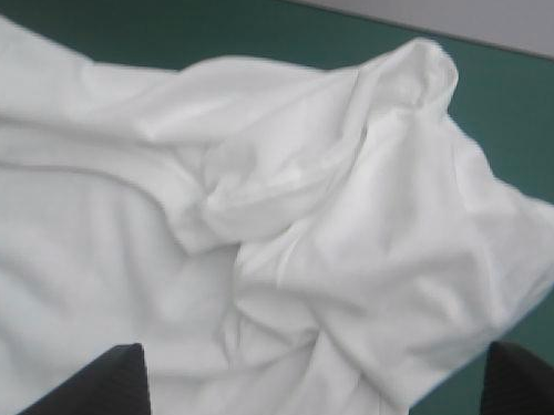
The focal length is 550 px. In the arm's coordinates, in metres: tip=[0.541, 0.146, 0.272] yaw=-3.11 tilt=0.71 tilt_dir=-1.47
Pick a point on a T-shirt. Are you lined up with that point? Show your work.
T-shirt: pixel (308, 247)
Where the gripper would land if lowered straight down: (324, 412)
Offset right in the image ≈ -0.008 m
Offset up in the image ≈ 0.084 m
Image right, in the arm's axes = (cos(yaw), sin(yaw)) = (cos(-3.11), sin(-3.11)) = (-1.000, -0.032)
Image up, in the arm's axes = (-sin(yaw), cos(yaw)) = (0.032, -1.000)
Move = offset right * image right + offset up * image up = -0.008 * (-1.000, -0.032) + 0.084 * (0.032, -1.000) = (0.011, -0.084) m
Goal = tip + move = (0.541, 0.146) + (0.011, -0.084) = (0.552, 0.062) m
Length of the move = sqrt(0.011^2 + (-0.084)^2) = 0.085 m
Lined up (within 0.02 m)? 0.085 >= 0.02, so no
